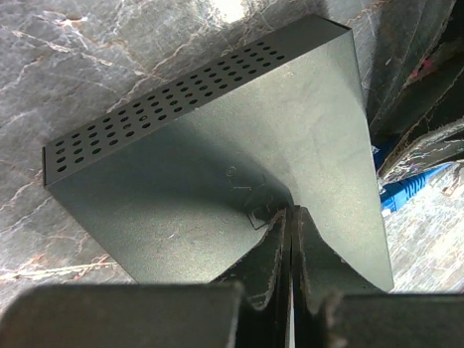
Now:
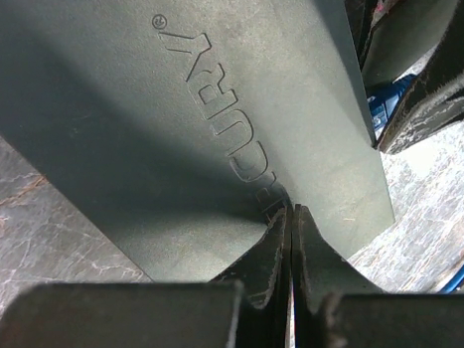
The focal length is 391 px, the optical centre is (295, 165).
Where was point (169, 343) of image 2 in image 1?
on the gripper
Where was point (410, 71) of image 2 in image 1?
hidden
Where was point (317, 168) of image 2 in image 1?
[359, 238]
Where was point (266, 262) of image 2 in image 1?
on the gripper
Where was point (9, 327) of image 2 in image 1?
on the gripper
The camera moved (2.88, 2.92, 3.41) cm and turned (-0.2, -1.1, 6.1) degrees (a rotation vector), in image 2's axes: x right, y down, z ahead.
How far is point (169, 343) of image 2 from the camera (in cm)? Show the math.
Match in image 1: it moves with the camera, so can't triangulate
Estimated depth ≈ 3.1 cm
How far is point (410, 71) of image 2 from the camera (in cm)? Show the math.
Match in image 1: hidden, so can't triangulate
Estimated depth ≈ 18.4 cm
